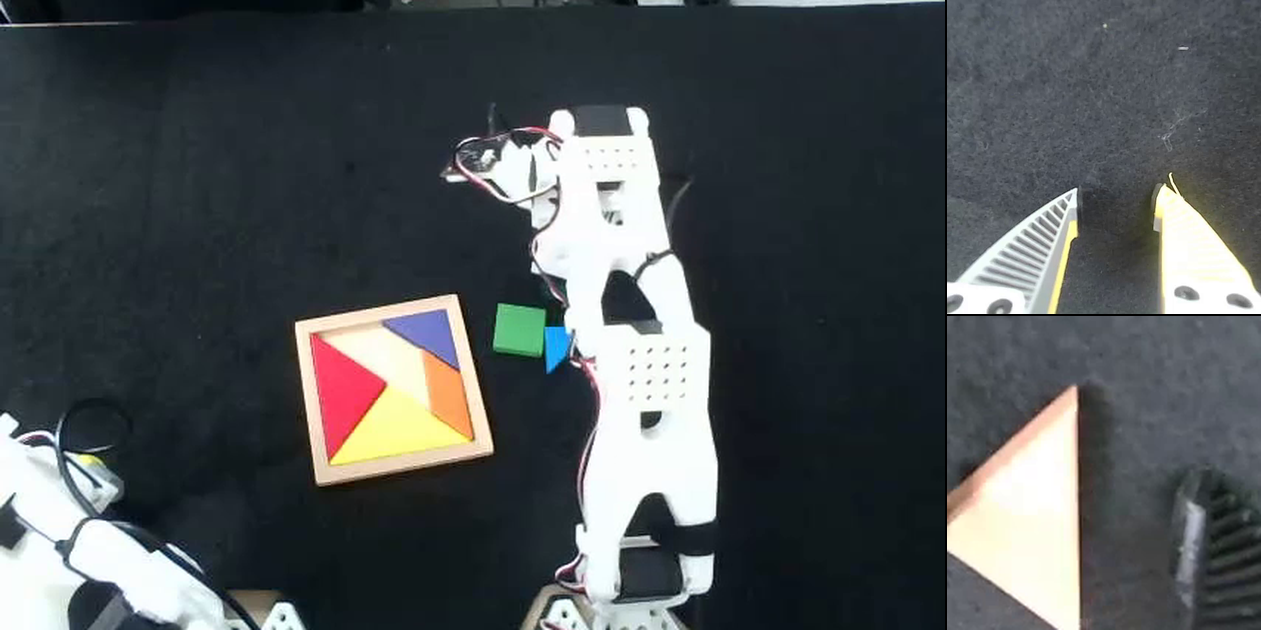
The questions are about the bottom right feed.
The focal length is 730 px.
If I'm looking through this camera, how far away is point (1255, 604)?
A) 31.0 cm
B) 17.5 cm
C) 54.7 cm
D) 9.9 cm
D)

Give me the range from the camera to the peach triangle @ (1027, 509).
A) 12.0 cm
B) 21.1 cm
A)

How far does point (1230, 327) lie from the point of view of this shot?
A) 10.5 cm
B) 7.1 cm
A)

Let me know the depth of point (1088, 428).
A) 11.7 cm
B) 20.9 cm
A)

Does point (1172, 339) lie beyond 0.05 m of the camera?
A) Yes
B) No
A)

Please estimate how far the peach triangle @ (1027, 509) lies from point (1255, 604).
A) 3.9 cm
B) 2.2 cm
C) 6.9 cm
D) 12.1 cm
A)

